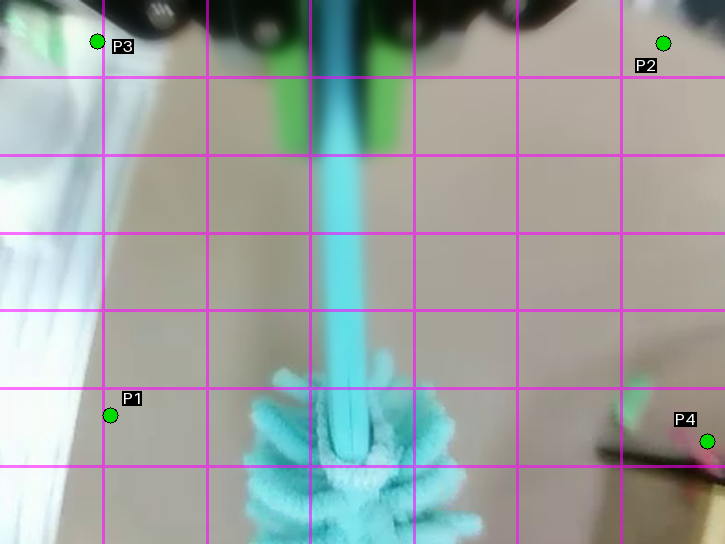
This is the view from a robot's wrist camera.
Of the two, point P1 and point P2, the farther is point P2.
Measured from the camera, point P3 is 62 centimeters away.
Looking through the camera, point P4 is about 52 centimeters away.
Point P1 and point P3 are 38 centimeters apart.
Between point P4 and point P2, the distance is 36 centimeters.
